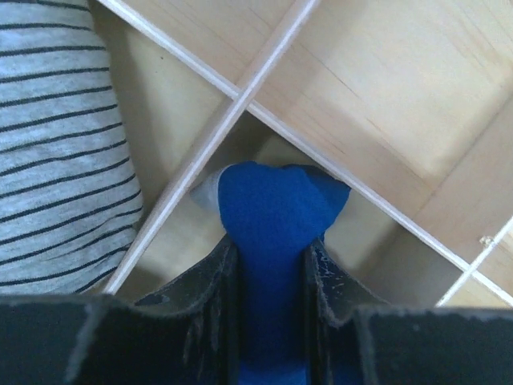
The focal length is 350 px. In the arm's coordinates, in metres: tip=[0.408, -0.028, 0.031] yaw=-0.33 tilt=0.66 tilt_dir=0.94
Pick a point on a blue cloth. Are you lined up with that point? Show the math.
Blue cloth: pixel (281, 204)
Going straight down, the gripper lands at: (272, 225)
Gap right in the picture ≈ -0.005 m (measured parallel to the ground, though from here the point appears right of the landing spot)
Gap up in the picture ≈ 0.024 m
Picture right, in the arm's axes = (cos(yaw), sin(yaw)) = (cos(-0.33), sin(-0.33)) = (0.946, -0.324)
Picture up, in the arm's axes = (-sin(yaw), cos(yaw)) = (0.324, 0.946)
Move = gap right · picture right + gap up · picture up = -0.005 · (0.946, -0.324) + 0.024 · (0.324, 0.946) = (0.003, 0.024) m
Goal = tip + move = (0.408, -0.028) + (0.003, 0.024) = (0.411, -0.004) m
Length of the move = √(0.003² + 0.024²) = 0.024 m
Lined up (within 0.02 m)? 0.024 ≥ 0.02, so no
